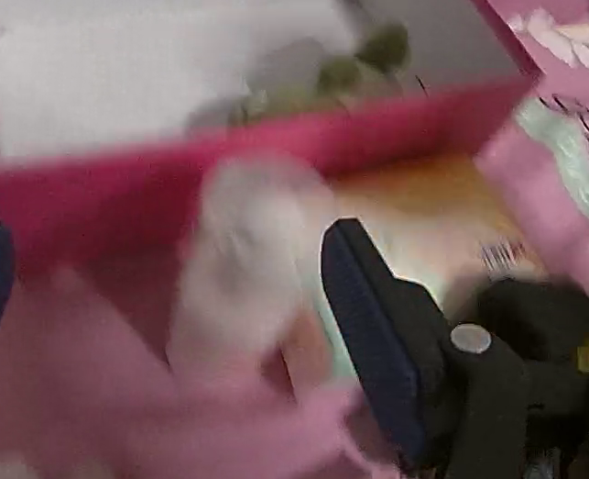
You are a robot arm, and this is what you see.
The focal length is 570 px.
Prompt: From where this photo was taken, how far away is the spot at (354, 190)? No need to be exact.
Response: 26 centimeters

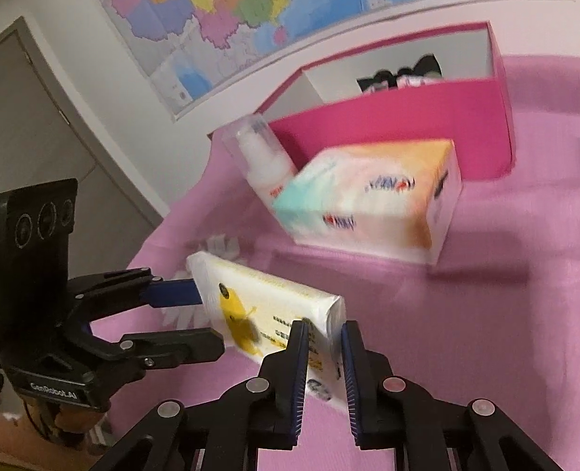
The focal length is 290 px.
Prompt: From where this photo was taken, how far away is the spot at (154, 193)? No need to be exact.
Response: 143 centimeters

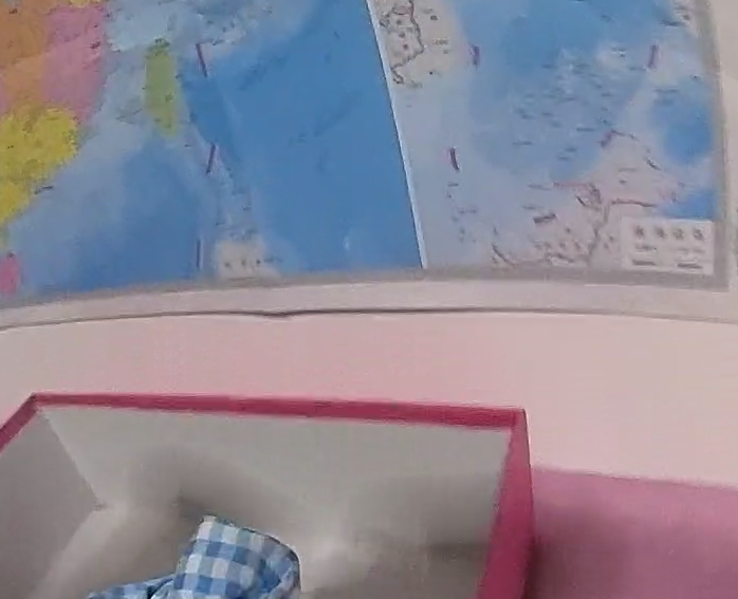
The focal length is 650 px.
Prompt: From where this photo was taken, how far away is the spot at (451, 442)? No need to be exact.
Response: 27 centimeters

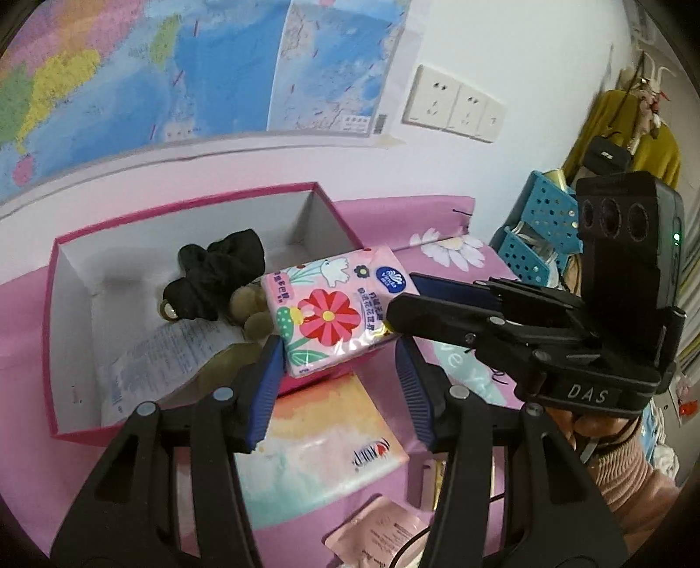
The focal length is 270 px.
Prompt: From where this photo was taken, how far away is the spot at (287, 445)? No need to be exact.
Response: 15 centimeters

